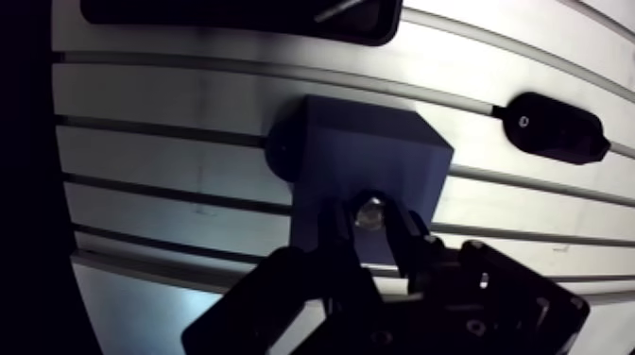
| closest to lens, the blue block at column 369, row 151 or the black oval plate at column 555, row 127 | The blue block |
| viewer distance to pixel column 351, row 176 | 6.8 inches |
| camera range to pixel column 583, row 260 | 11.5 inches |
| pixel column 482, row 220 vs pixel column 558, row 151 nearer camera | Pixel column 558, row 151 |
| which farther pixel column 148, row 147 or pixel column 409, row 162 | Pixel column 148, row 147 |
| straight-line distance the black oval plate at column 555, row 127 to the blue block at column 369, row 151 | 6.1 inches |
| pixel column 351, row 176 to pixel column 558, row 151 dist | 6.5 inches |
